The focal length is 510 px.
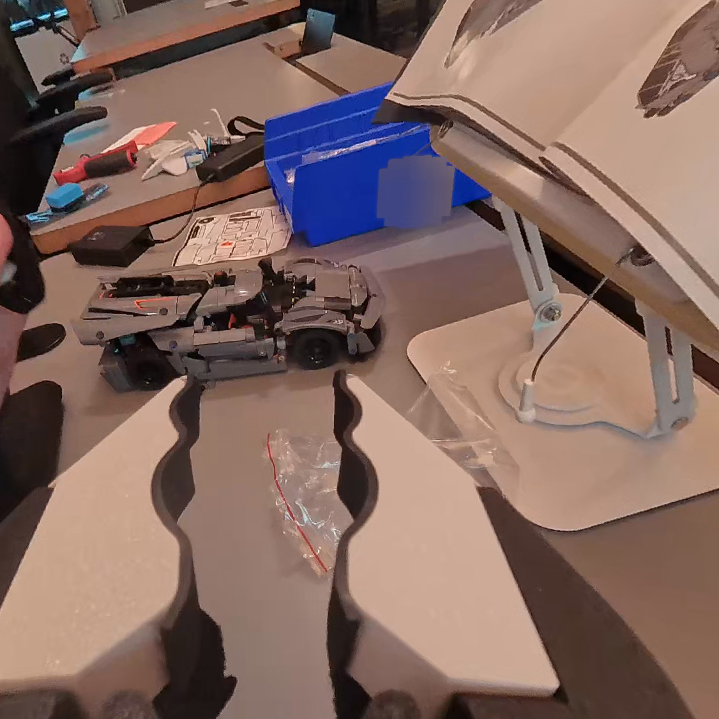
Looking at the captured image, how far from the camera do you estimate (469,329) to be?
500mm

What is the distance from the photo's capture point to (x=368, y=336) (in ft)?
1.620

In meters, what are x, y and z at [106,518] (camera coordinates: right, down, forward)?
(-0.042, 0.026, 0.075)

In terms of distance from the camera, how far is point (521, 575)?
7.8cm

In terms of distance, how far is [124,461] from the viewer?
0.089m

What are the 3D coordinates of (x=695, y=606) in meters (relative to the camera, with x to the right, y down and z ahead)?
(0.173, 0.136, 0.297)

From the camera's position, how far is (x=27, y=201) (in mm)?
1262

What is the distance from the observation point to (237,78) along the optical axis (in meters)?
1.343

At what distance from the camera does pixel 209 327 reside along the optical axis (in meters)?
0.469

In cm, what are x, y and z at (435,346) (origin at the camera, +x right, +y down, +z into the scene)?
(5.8, -0.5, 48.5)

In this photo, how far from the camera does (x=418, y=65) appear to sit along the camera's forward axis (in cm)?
47.1

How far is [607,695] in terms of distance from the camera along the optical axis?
63mm
